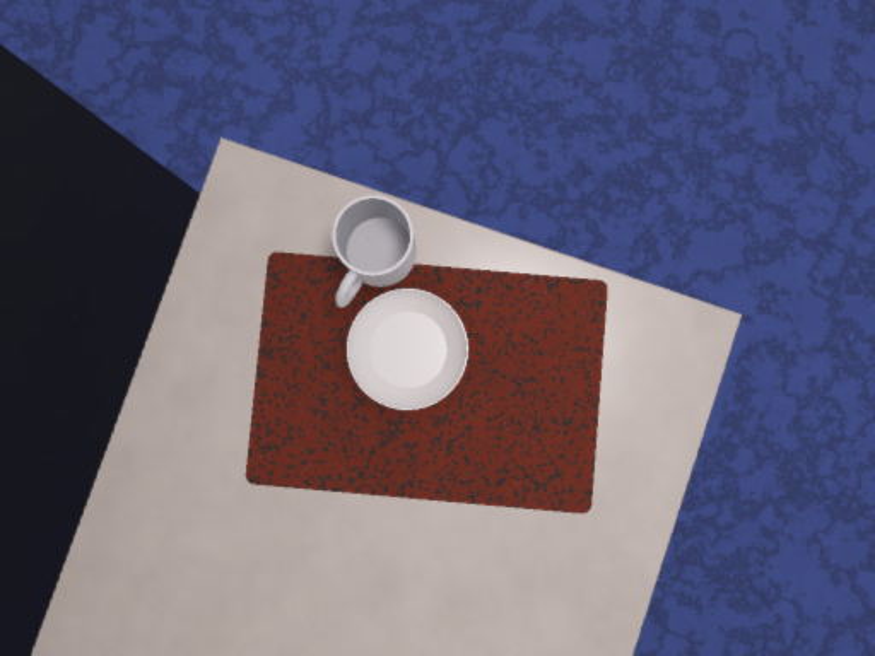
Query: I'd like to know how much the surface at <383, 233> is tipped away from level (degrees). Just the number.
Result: 0
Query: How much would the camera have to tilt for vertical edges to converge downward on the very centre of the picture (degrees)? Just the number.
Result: 3
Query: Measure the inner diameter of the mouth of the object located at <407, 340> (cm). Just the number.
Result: 12
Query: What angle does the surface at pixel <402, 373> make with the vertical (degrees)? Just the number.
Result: 90
